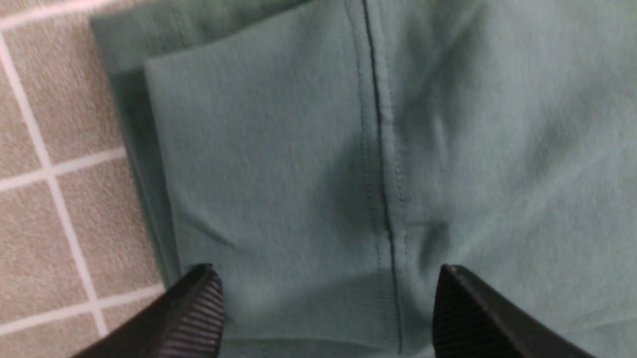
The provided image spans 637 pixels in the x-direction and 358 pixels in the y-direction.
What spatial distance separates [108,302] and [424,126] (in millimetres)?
101

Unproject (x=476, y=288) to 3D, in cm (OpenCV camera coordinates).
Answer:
(3.4, 2.3, 9.9)

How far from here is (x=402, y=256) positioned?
12.3 cm

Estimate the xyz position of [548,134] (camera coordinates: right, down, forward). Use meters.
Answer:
(0.061, -0.013, 0.120)

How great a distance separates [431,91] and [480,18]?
21 mm

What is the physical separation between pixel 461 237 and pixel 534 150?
0.099 feet

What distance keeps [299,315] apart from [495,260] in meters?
0.06

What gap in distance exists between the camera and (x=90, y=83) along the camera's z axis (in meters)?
0.12

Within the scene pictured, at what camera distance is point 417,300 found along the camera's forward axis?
0.12m

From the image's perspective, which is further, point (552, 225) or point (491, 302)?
point (552, 225)

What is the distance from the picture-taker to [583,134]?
119mm

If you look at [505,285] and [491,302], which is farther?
[505,285]

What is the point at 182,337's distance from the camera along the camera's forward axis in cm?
8.9

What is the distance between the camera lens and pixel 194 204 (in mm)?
120

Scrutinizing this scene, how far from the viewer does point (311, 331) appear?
13.0 centimetres

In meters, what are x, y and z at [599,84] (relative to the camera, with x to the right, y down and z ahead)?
(0.073, -0.027, 0.119)

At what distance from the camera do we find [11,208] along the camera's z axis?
12.5 centimetres

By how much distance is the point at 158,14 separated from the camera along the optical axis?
12.0cm

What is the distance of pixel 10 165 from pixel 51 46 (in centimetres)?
3.4

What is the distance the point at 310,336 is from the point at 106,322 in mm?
58

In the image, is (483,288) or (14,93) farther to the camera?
(14,93)
